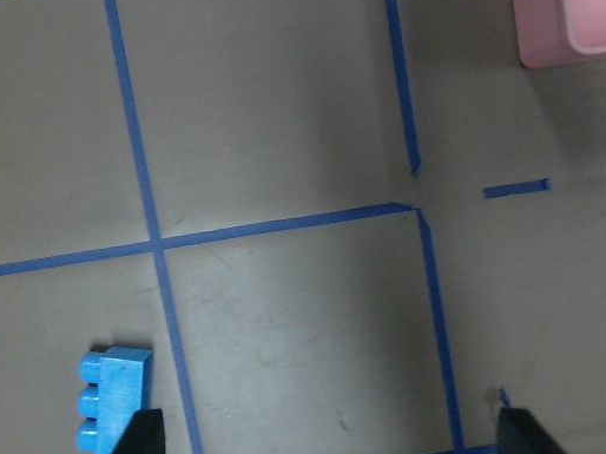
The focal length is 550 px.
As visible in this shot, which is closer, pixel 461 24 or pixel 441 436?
pixel 461 24

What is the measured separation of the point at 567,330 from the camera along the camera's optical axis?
1.656ft

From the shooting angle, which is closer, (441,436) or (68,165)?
(68,165)

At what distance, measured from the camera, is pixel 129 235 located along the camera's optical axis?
48.8cm

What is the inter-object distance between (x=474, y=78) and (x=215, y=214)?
0.847 ft

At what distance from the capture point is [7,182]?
0.481 metres

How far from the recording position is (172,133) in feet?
1.575

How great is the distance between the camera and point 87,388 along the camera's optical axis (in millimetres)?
483

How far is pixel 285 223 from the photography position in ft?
1.607

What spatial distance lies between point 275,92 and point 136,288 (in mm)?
216

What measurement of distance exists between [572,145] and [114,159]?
1.331 feet

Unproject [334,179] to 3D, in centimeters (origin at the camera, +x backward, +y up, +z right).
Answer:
(-48.7, 4.2, 2.8)

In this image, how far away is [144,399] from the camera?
1.581 feet

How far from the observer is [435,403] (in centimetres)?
50.9

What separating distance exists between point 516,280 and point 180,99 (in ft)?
1.120

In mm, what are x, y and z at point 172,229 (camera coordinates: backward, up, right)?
(-488, -2, -117)

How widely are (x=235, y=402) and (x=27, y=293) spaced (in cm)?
21.4

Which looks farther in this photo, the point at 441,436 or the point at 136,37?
the point at 441,436

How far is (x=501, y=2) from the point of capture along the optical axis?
476 mm

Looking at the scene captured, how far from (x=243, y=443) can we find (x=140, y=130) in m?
0.302

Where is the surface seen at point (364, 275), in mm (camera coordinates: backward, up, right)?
(-496, -44, 56)
